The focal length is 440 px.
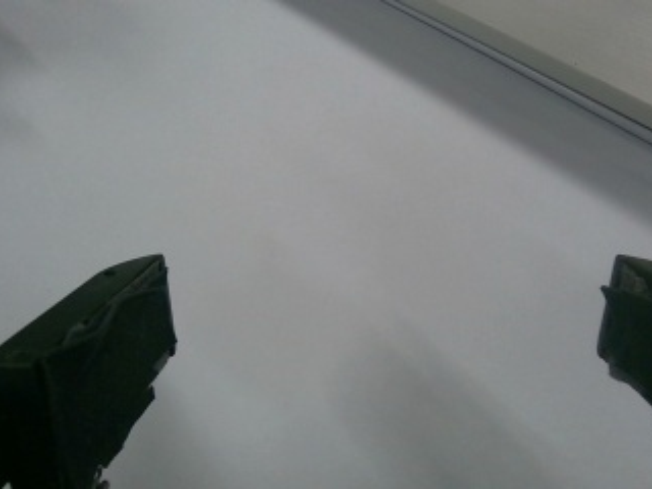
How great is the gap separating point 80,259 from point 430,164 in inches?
5.86

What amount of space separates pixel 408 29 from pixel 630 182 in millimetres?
138

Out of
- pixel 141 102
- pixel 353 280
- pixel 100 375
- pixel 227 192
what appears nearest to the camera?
pixel 100 375

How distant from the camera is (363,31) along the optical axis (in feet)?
0.80

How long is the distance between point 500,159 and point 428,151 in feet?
0.10

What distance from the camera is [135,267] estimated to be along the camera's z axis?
86 mm

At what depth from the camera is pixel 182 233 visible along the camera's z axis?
0.18 meters

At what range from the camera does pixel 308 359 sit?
149 millimetres

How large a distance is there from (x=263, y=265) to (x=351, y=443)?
0.234 feet

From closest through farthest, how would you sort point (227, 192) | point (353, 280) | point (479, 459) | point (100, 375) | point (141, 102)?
point (100, 375), point (479, 459), point (353, 280), point (227, 192), point (141, 102)

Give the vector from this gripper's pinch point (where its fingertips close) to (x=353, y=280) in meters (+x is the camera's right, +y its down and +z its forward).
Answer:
(-0.004, 0.005, 0.051)

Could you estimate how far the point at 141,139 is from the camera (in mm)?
214

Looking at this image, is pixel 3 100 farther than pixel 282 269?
Yes

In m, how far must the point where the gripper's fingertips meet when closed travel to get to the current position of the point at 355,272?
0.05

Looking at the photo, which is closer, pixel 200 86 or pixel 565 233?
pixel 565 233

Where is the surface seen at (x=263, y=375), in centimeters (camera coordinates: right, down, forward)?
(-2.0, 4.4, 14.8)

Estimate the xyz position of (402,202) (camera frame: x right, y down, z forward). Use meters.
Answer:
(0.031, -0.017, 0.179)

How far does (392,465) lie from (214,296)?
3.32 inches

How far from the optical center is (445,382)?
0.14m

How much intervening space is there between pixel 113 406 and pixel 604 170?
192 millimetres

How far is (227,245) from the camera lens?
17.7 cm

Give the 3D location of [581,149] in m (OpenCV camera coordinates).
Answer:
(0.110, -0.041, 0.185)

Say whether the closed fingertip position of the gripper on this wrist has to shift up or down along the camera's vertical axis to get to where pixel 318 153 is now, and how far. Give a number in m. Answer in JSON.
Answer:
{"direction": "up", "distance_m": 0.049}

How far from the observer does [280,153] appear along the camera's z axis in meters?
0.20

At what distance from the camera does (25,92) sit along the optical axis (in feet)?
0.78

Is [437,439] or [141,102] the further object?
[141,102]

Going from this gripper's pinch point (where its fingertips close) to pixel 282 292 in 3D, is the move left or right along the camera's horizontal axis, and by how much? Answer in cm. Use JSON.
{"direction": "left", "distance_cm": 3.0}
